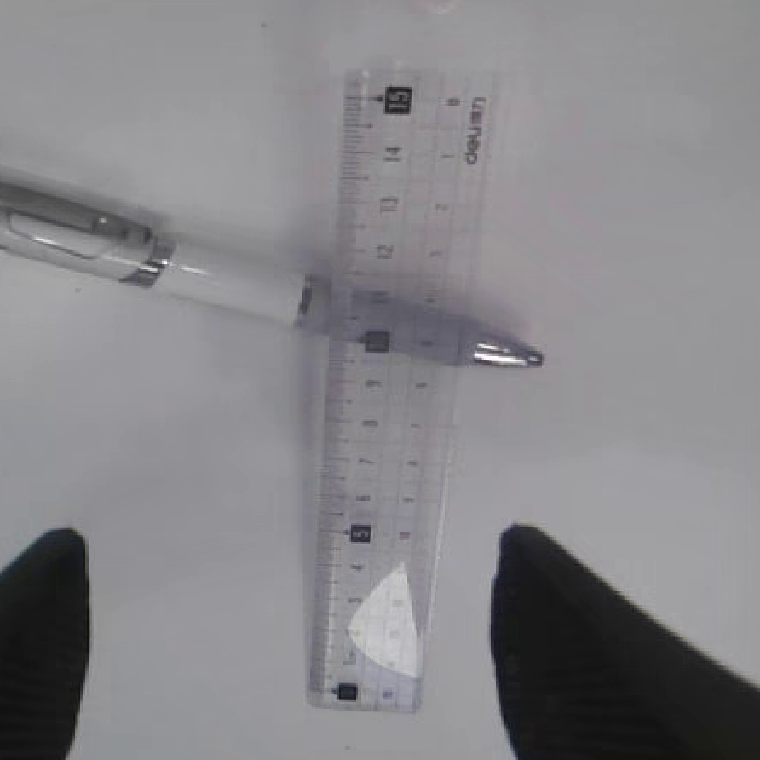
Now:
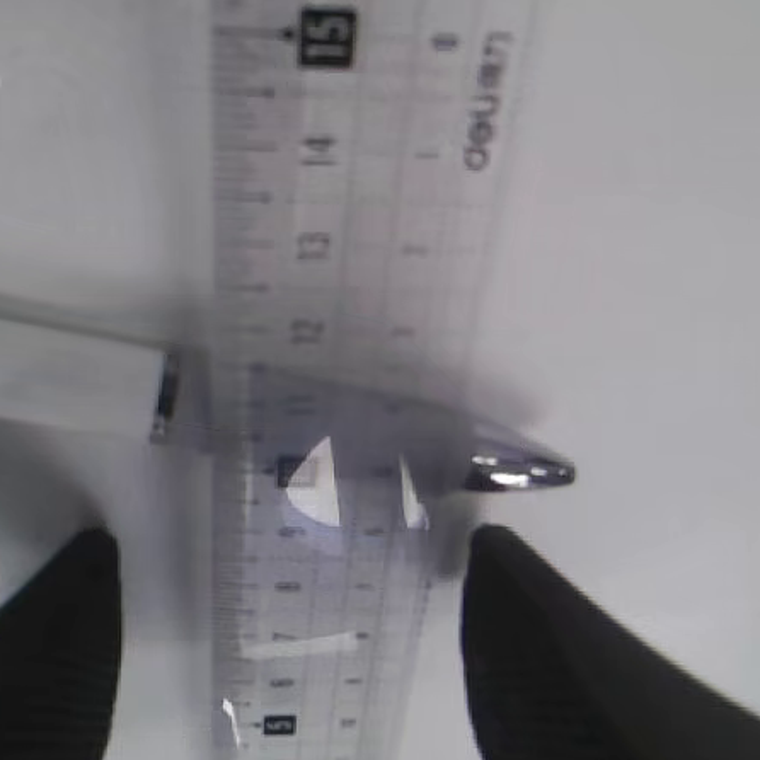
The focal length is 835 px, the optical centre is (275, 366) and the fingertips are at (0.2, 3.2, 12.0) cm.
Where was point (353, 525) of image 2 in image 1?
[409, 380]
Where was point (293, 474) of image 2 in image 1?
[375, 343]
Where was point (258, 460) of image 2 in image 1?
[355, 333]
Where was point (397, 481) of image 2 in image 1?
[434, 353]
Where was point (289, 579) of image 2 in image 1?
[370, 417]
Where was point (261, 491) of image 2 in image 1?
[356, 354]
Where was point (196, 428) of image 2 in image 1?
[321, 316]
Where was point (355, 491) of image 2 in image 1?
[409, 359]
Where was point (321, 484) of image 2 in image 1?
[390, 353]
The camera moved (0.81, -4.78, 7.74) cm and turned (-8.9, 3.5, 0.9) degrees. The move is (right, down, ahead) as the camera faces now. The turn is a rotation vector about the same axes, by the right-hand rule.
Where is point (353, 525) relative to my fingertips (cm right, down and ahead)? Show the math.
Match in image 1: (409, 380)
Lens distortion: small
Without the rotation = (409, 380) rotated by (8.9, -3.5, -0.9) degrees = (357, 248)
Parallax in y = 248 − 525 = -277 px
Pixels from centre = 248 − 366 = -118 px
Depth = (focal length × move down − pixels from centre × move ahead) ÷ parallax = (835 × (-4.78) − (-118) × 7.74) ÷ (-277) = (-3991.3 − (-913.32)) ÷ (-277) = -3077.98 ÷ (-277) = 11.1 cm
Right of the camera = (x − centre x) × depth ÷ focal length = (353 − 275) × 11.1 ÷ 835 = 1.0 cm
Down from the camera = (y − centre y) × depth ÷ focal length = (525 − 366) × 11.1 ÷ 835 = 2.1 cm
Offset = (right, down, depth) − fingertips = (1.0, 2.1, 11.1) − (0.2, 3.2, 12.0) = (0.8, -1.1, -0.9) cm
Between the fingers? maybe
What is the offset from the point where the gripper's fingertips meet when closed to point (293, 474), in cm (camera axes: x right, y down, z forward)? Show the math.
Match in image 1: (375, 343)
Lens distortion: small
Without the rotation = (375, 343) rotated by (8.9, -3.5, -0.9) degrees = (323, 211)
Parallax in y = 211 − 474 = -263 px
Pixels from centre = 211 − 366 = -155 px
Depth = (focal length × move down − pixels from centre × move ahead) ÷ parallax = (835 × (-4.78) − (-155) × 7.74) ÷ (-263) = (-3991.3 − (-1199.7)) ÷ (-263) = -2791.6 ÷ (-263) = 10.6 cm
Right of the camera = (x − centre x) × depth ÷ focal length = (293 − 275) × 10.6 ÷ 835 = 0.2 cm
Down from the camera = (y − centre y) × depth ÷ focal length = (474 − 366) × 10.6 ÷ 835 = 1.4 cm
Offset = (right, down, depth) − fingertips = (0.2, 1.4, 10.6) − (0.2, 3.2, 12.0) = (0.0, -1.8, -1.4) cm
Between the fingers? no
